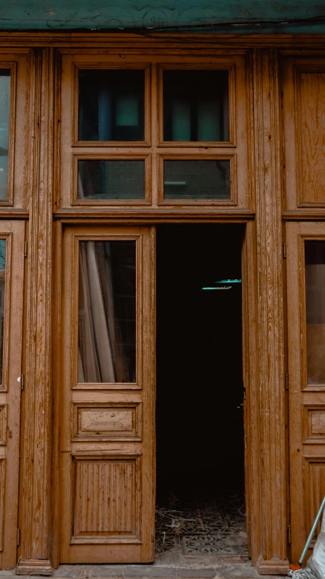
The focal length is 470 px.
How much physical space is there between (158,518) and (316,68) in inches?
182

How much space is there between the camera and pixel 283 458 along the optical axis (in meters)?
3.84

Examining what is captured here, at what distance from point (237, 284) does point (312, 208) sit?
20.1ft

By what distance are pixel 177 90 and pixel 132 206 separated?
1.15m

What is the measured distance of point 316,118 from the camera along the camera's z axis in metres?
4.17

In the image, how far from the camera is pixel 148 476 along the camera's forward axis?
3.93m

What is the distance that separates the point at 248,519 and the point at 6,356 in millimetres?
2458

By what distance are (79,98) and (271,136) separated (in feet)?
5.65

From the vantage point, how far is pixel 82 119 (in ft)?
13.6

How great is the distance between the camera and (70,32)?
13.2 feet

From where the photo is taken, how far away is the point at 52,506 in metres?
3.83

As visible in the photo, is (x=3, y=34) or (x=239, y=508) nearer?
(x=3, y=34)

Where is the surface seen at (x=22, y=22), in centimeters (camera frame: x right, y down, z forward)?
(-117, -224, 395)

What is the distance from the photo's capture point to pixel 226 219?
160 inches

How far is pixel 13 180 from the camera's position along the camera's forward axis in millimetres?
4070

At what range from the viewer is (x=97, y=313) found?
408 centimetres

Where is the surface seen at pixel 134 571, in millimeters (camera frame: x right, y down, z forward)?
(-222, 2257, 3762)

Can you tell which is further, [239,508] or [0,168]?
[239,508]

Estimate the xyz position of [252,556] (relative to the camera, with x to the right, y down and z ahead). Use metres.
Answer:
(0.74, 2.22, 3.90)

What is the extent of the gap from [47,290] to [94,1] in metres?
2.41

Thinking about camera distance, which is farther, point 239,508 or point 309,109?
point 239,508
